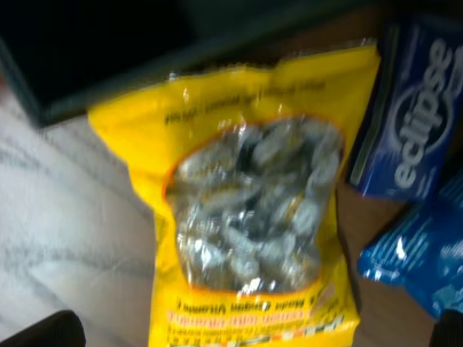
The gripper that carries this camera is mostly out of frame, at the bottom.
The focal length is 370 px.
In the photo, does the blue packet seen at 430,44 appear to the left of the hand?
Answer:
no
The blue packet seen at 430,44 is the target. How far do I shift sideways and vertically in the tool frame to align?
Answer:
right 0.071 m; up 0.068 m
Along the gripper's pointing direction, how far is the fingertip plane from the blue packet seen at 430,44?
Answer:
0.091 m
